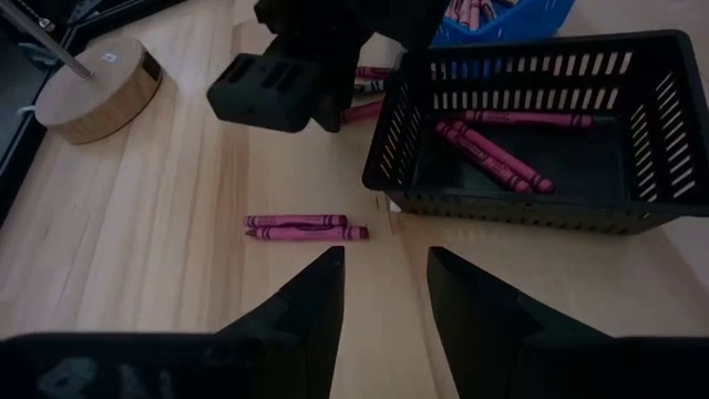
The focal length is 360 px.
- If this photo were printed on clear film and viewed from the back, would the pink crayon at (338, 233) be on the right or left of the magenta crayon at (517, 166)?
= right
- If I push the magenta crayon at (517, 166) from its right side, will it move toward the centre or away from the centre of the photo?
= toward the centre
